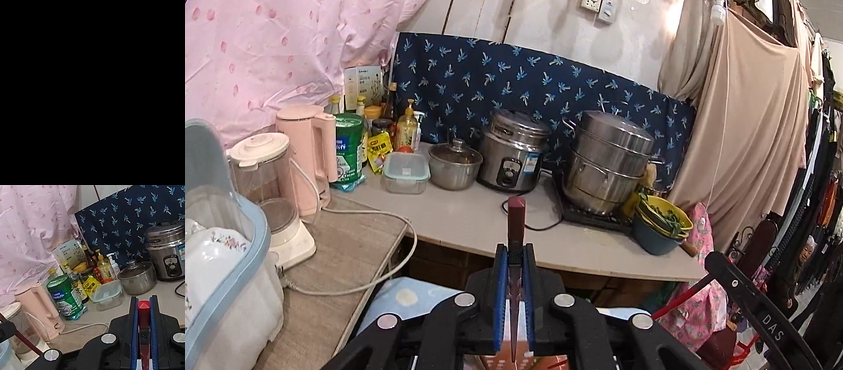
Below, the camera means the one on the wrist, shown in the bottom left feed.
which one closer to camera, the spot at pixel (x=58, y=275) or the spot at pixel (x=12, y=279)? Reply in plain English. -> Of the spot at pixel (x=58, y=275) and the spot at pixel (x=12, y=279), the shallower in depth is the spot at pixel (x=12, y=279).
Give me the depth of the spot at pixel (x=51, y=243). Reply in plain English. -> The estimated depth of the spot at pixel (x=51, y=243) from the camera is 45.4 inches.
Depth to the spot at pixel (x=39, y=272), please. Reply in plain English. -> The spot at pixel (x=39, y=272) has a depth from the camera of 39.6 inches.
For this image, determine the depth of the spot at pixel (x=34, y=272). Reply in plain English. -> The distance between the lens and the spot at pixel (x=34, y=272) is 38.2 inches.
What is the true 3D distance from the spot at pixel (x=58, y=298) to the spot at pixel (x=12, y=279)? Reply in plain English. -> The distance separating the spot at pixel (x=58, y=298) and the spot at pixel (x=12, y=279) is roughly 9.9 inches.
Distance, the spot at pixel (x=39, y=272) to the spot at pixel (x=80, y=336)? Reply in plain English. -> In the real scene, the spot at pixel (x=39, y=272) and the spot at pixel (x=80, y=336) are separated by 17.8 inches, point to point.
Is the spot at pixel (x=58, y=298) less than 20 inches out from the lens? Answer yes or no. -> no
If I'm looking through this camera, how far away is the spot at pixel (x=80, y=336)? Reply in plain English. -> Along the camera's viewing axis, the spot at pixel (x=80, y=336) is 28.4 inches out.
